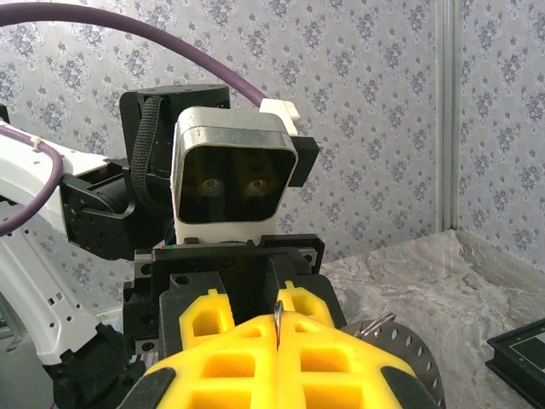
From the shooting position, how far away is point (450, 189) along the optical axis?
82.1 cm

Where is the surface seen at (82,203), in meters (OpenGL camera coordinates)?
(-0.143, 0.001, -0.247)

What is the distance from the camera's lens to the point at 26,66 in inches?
23.01

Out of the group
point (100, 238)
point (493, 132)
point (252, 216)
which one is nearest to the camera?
point (252, 216)

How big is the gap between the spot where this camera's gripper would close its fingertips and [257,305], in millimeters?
73

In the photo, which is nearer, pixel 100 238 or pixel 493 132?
pixel 100 238

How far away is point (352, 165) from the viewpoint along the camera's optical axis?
77.3 cm

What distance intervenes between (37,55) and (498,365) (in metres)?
0.873

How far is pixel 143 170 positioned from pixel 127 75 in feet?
1.651

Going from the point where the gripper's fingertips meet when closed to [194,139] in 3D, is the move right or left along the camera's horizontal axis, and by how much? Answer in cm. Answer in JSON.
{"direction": "left", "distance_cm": 2.7}

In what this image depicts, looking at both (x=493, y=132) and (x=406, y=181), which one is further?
(x=406, y=181)

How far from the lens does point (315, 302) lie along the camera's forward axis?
0.137 m

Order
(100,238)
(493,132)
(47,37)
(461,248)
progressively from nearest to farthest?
(100,238) < (47,37) < (493,132) < (461,248)

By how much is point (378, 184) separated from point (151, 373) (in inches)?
31.25

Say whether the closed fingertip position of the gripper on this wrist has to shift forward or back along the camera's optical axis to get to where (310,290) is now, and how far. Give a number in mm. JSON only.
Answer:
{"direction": "forward", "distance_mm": 49}

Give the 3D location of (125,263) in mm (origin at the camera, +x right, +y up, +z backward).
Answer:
(-324, -129, -724)

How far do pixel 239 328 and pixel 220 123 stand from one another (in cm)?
7.0

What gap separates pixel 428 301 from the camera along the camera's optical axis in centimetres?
59.1

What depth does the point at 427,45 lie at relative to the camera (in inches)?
28.45

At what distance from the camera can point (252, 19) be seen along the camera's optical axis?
636mm

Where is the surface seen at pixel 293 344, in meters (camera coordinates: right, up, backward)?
(0.004, -0.030, -0.072)

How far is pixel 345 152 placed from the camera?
2.492 feet

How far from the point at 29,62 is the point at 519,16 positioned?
2.829 feet

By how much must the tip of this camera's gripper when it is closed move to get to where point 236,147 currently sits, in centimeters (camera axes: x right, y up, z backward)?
(-1.4, 5.5, -2.1)

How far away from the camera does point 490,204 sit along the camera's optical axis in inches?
28.47

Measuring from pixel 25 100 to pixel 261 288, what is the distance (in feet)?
2.186
